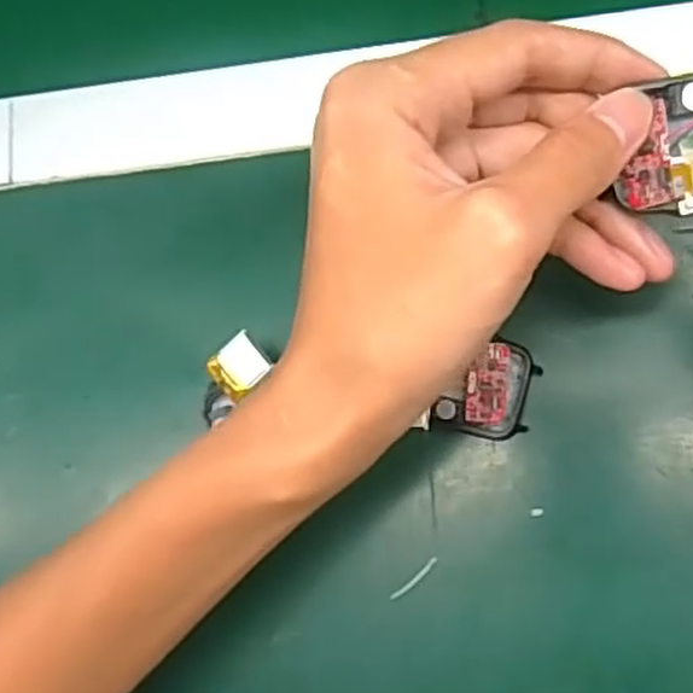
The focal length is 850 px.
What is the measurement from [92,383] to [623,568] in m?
0.224

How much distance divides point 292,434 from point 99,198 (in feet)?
0.638

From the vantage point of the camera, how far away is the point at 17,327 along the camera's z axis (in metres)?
0.377

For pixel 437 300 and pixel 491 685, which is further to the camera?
pixel 491 685

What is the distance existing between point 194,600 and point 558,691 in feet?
0.464

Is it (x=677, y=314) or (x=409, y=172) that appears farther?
(x=677, y=314)

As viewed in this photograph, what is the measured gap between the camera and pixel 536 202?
0.206 m

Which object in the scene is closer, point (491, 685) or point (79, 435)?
point (491, 685)

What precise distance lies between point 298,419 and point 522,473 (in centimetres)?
12.9

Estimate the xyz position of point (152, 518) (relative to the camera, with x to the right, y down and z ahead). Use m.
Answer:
(-0.050, 0.046, 0.241)

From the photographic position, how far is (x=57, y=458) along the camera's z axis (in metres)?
0.365

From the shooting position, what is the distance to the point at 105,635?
24.9 centimetres

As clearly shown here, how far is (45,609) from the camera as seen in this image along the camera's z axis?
0.830 ft

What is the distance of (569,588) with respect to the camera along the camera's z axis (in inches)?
12.30

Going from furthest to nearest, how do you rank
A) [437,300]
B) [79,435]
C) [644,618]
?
[79,435]
[644,618]
[437,300]

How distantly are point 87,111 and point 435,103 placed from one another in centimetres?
21.1

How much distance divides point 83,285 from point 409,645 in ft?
0.644

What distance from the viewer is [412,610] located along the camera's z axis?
32.4 cm

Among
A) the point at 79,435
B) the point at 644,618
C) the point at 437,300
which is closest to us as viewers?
the point at 437,300

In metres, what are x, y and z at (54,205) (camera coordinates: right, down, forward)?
(-0.120, -0.060, 0.382)

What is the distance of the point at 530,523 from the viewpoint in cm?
31.9

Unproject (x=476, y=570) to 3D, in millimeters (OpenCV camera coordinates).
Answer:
(51, 85, 322)

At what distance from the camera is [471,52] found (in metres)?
0.222
